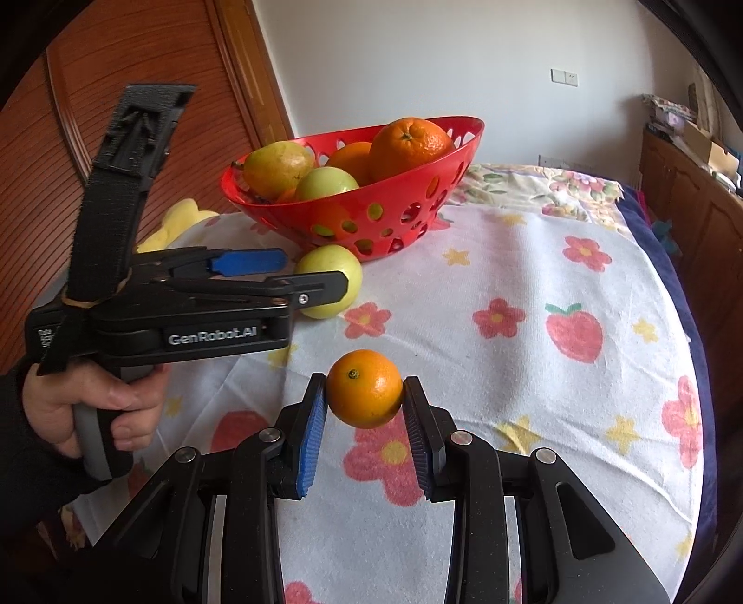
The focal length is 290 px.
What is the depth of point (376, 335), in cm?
19.2
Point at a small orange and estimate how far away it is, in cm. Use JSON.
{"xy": [365, 382], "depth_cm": 10.0}
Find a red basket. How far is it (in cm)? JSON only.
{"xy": [377, 219], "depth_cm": 18.3}
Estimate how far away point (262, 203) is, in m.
0.251
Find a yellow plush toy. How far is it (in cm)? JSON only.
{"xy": [184, 214], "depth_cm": 57.9}
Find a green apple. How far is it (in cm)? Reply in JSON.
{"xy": [326, 181], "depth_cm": 17.8}
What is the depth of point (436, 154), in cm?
18.4
